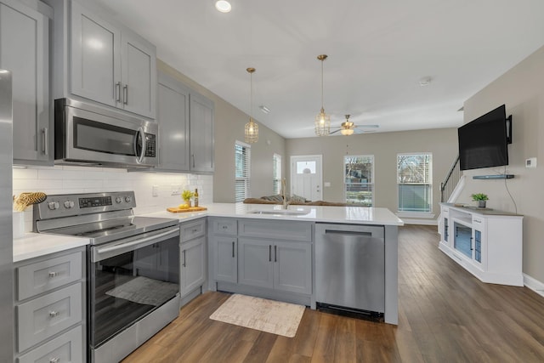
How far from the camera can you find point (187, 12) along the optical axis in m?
2.12

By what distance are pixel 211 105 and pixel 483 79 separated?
13.1ft

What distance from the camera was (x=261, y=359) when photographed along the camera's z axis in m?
1.74

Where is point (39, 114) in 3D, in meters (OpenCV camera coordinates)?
(-1.50, -0.43, 1.56)

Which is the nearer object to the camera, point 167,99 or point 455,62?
point 167,99

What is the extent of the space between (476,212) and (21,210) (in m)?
4.67

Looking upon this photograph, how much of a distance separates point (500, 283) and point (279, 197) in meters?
4.05

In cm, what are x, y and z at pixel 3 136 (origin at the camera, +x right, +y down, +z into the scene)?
(-116, -20, 105)

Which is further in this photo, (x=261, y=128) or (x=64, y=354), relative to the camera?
(x=261, y=128)

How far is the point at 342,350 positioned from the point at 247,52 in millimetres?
3017

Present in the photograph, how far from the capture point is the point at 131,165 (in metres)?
2.12

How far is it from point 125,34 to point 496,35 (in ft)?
11.8

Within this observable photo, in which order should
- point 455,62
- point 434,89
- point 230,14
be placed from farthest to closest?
point 434,89 > point 455,62 > point 230,14

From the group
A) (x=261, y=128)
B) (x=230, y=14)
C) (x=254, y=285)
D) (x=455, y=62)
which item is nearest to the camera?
(x=230, y=14)

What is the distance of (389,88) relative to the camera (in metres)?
3.91

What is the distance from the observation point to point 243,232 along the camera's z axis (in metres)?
2.60

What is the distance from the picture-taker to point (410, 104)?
15.5 feet

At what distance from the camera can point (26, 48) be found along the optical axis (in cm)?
150

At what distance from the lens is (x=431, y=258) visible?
3.99 m

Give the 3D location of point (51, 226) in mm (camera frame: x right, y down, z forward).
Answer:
(-1596, 326, 1755)

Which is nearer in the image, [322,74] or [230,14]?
[230,14]

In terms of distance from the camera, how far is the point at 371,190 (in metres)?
7.38

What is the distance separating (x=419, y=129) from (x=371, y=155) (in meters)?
1.45
